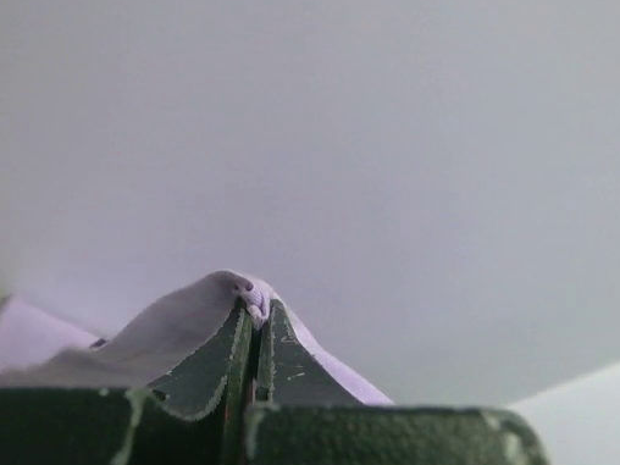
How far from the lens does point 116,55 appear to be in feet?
0.91

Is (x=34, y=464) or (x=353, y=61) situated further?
(x=353, y=61)

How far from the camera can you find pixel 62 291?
42.4cm

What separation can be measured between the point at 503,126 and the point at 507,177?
2.44 inches

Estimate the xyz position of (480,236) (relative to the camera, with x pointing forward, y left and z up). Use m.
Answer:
(0.483, -0.168, -0.004)

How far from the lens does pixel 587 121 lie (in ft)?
1.28

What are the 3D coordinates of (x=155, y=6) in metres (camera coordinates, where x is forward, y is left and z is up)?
(0.262, 0.085, 0.124)

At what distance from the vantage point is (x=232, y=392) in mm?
76

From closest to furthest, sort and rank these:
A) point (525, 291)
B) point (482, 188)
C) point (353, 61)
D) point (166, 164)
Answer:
point (353, 61) → point (166, 164) → point (482, 188) → point (525, 291)

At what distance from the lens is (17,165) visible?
318mm

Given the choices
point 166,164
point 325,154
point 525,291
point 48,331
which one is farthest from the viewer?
point 525,291

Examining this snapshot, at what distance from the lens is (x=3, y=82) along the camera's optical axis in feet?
0.90

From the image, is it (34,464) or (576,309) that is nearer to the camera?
(34,464)

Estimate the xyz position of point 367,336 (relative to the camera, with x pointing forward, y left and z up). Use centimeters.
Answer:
(60.4, -7.3, -13.1)

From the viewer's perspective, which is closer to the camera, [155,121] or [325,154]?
[155,121]

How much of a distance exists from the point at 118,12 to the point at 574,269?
1.766 feet

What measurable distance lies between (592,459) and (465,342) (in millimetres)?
385

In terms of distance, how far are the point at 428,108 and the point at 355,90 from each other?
0.06 meters

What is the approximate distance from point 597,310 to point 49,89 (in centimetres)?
70.0

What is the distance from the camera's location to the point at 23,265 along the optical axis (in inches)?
15.35

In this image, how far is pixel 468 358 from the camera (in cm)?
71.8

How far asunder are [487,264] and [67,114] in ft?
1.41

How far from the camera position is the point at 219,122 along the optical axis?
1.070 ft
